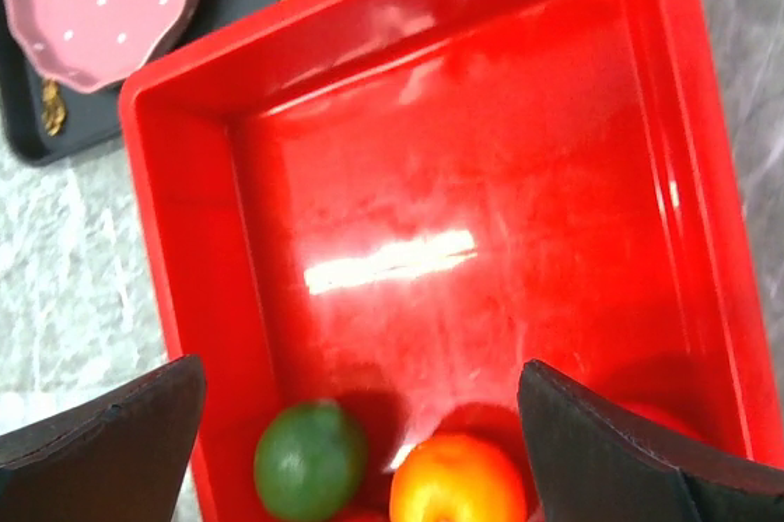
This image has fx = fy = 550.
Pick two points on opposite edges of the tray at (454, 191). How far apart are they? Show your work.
True size ≈ 29.2 cm
Edge pixels: (166, 336), (743, 222)
Size in the image = √((743 - 166)² + (336 - 222)²) = 588 px
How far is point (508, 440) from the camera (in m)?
0.32
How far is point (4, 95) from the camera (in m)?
0.45
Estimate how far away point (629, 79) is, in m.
0.28
